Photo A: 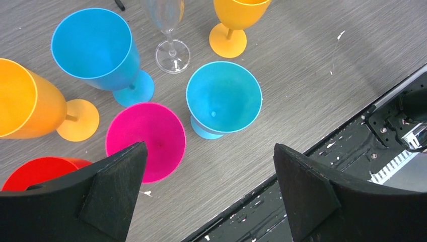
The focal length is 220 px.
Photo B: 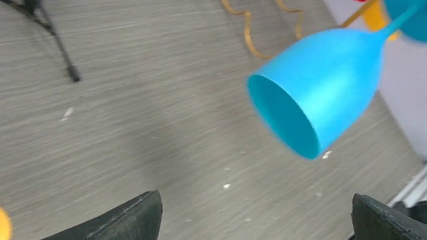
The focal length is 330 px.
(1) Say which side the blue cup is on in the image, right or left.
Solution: Right.
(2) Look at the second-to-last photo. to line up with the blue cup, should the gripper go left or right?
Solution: Left.
